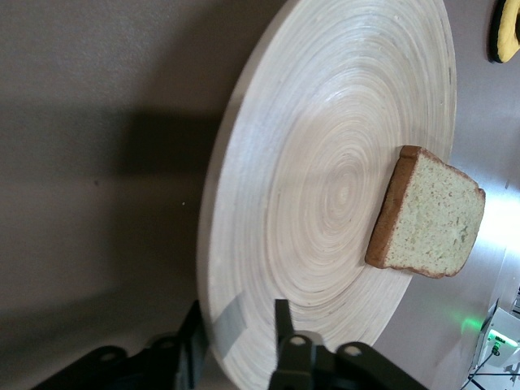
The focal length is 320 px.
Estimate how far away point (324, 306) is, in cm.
24.5
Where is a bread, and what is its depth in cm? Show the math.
Location: (425, 231)
Edge pixels: (412, 270), (448, 165)
Size in pixels = √((448 - 412)² + (270 - 165)²) = 111 px
Actual size ≈ 10.3 cm
Distance = focal length · actual size / size in pixels = 320 · 10.3 / 111 = 29.7 cm
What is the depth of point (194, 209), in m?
0.174
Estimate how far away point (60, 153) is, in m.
0.127
